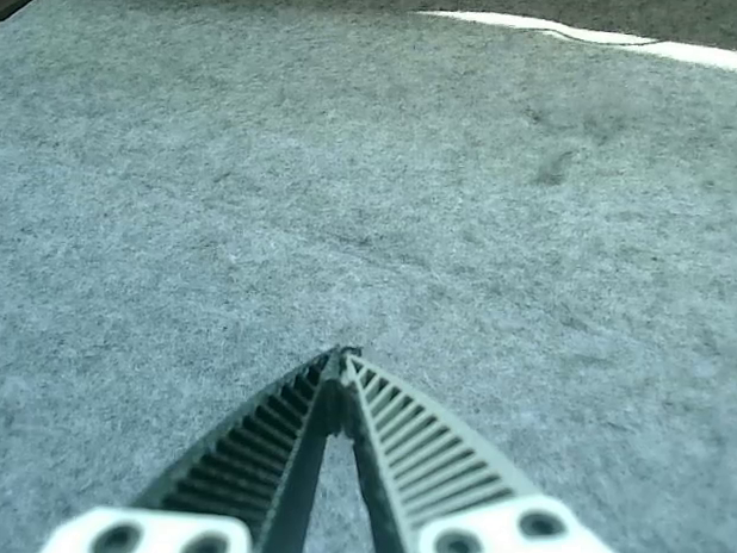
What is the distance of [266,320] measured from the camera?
0.736ft

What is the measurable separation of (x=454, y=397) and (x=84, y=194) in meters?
0.218

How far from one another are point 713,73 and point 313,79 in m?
0.222

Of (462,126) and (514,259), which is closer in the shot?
(514,259)

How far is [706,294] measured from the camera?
209 millimetres

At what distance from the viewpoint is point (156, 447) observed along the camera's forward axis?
0.196 m

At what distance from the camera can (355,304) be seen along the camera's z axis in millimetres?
224

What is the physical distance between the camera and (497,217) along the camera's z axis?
9.60 inches

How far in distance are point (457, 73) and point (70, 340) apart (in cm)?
24.4

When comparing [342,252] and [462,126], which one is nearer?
[342,252]

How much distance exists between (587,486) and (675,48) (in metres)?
0.260

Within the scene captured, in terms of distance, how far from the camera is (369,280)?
9.08 inches

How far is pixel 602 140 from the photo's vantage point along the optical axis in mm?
266

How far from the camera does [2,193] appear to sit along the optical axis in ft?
0.952

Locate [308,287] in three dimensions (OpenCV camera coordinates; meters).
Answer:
(-0.026, 0.005, 0.232)

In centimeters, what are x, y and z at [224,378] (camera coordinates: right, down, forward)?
(-5.6, 4.0, 21.0)

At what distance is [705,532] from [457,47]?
0.277 m

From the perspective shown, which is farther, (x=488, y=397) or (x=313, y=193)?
(x=313, y=193)

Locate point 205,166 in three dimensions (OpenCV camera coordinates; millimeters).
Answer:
(-87, -59, 287)

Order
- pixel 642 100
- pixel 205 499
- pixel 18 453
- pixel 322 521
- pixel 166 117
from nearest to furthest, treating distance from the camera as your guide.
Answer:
pixel 205 499 < pixel 322 521 < pixel 18 453 < pixel 642 100 < pixel 166 117

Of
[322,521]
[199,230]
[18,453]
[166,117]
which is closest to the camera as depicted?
[322,521]

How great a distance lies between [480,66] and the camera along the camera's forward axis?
0.314m

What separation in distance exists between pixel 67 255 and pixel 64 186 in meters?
0.052
